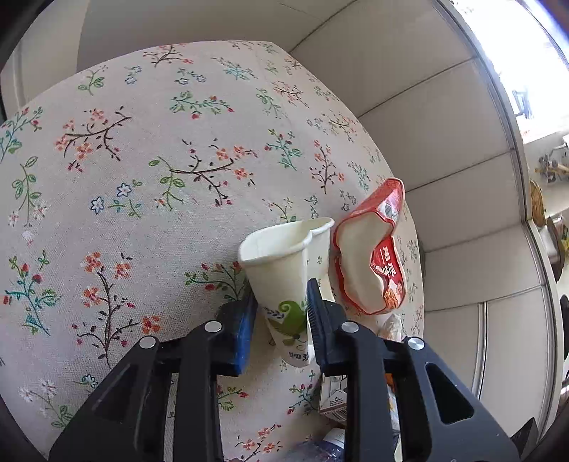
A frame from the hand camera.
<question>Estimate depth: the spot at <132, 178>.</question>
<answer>Around 0.103 m</answer>
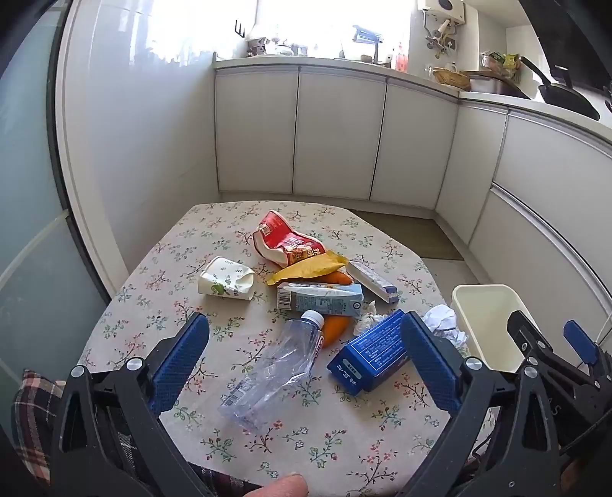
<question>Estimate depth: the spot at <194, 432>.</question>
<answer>Around 0.183 m</answer>
